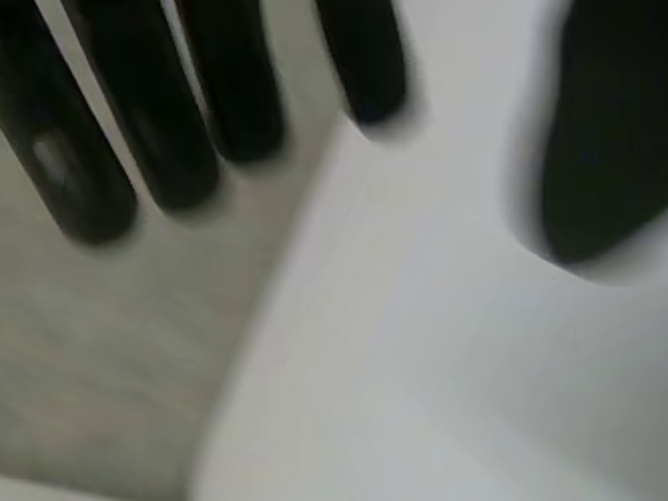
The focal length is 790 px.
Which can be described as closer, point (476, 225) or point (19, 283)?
point (476, 225)

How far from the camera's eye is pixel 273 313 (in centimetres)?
65.4

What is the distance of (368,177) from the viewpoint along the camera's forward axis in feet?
1.928

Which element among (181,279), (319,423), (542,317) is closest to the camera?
(542,317)

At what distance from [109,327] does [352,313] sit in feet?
0.701

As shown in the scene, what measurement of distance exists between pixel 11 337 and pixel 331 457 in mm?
277

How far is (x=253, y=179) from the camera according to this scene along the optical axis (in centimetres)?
64.9

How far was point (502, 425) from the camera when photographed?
0.375 metres

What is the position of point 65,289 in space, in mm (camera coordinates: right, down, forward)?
(-210, 31, 611)

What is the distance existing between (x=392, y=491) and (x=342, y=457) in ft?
0.202

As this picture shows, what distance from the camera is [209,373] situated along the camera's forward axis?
26.50 inches

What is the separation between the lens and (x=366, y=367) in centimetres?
50.3

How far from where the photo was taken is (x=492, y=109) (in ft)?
1.546

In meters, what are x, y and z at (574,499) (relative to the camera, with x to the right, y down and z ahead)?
(0.099, 0.103, 0.323)

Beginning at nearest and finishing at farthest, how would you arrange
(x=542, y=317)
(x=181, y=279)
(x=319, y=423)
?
(x=542, y=317) → (x=319, y=423) → (x=181, y=279)

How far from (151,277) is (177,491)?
0.638ft

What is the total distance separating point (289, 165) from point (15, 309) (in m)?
0.245

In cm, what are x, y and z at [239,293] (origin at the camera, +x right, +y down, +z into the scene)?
(-8.0, 3.7, 66.6)

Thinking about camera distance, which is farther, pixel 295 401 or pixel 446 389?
pixel 295 401

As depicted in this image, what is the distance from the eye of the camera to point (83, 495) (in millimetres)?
634

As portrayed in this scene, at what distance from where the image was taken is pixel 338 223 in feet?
1.987

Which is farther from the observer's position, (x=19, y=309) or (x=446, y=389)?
(x=19, y=309)

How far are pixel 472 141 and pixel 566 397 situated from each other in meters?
0.189
